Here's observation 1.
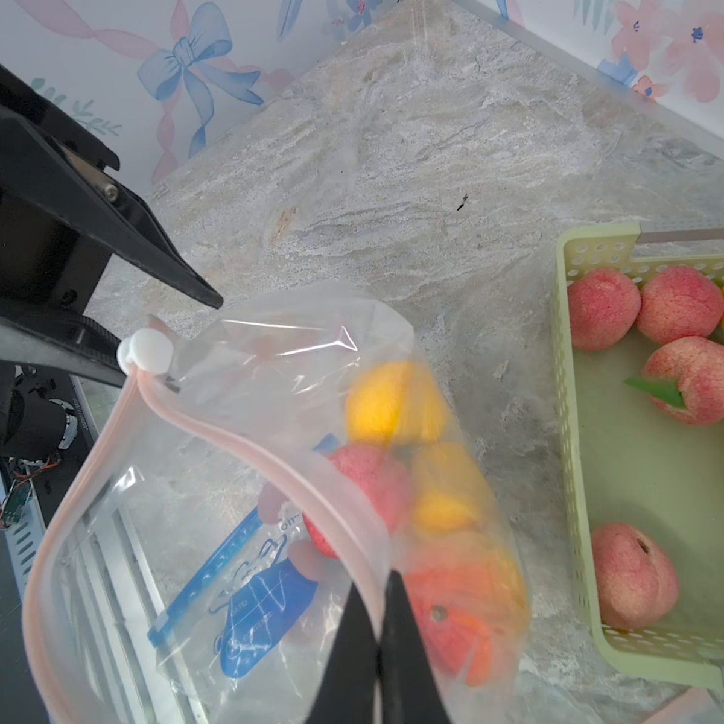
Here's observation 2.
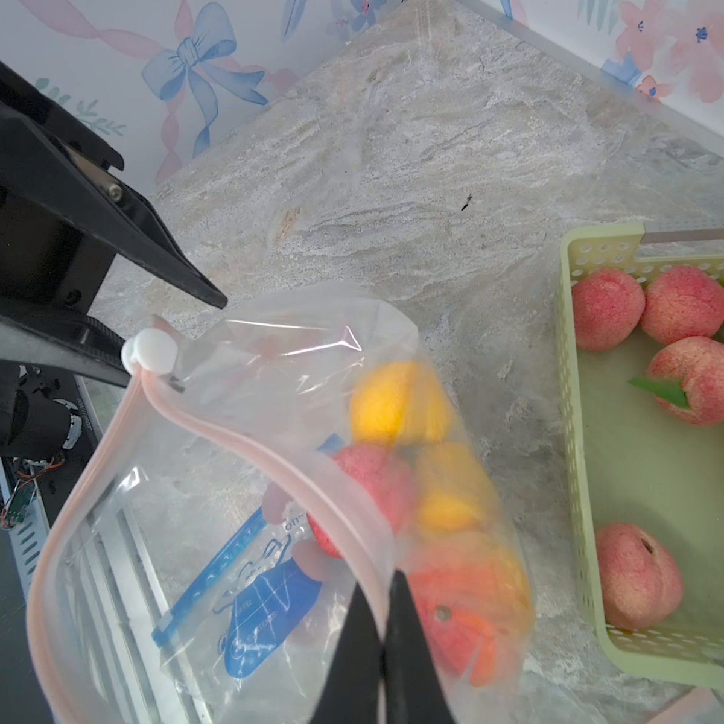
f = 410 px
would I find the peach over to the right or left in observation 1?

Right.

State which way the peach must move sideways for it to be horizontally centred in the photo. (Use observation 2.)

Left.

